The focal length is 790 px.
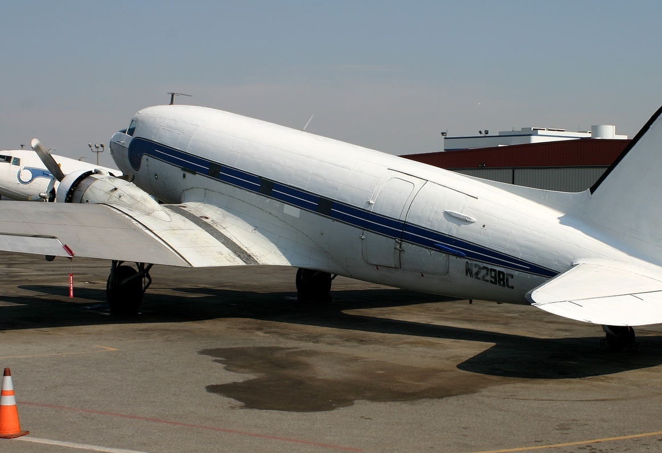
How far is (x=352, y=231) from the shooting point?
17.5 meters

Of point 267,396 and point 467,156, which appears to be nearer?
point 267,396

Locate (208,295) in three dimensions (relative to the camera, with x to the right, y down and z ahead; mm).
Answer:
(-3611, 2043, 23478)

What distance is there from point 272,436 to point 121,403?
2629 mm

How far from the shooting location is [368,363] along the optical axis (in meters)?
13.6

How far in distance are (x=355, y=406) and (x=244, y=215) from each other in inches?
383

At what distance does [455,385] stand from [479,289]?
3726 mm

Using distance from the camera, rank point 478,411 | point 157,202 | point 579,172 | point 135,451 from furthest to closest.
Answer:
point 579,172 > point 157,202 > point 478,411 > point 135,451

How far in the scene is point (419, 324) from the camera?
18100 mm

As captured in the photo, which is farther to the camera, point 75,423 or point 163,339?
point 163,339

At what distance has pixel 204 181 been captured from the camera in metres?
20.7

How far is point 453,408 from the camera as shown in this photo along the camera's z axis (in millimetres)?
10593

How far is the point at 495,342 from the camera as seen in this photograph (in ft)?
51.4

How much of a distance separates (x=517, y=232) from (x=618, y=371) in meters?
3.22

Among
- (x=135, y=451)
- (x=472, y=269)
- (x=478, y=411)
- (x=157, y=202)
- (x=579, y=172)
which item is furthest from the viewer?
(x=579, y=172)

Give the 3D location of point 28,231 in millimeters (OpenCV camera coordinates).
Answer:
(-6303, 102, 16805)

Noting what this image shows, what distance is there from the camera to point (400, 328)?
1748 cm

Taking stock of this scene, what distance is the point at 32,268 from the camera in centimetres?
3234

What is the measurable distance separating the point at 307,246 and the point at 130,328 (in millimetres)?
4362

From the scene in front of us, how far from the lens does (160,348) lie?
48.9ft

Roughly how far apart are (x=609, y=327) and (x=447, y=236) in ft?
11.6

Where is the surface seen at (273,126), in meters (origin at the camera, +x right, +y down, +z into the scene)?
(-1.51, -2.62, 20.74)

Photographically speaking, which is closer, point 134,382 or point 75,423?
point 75,423
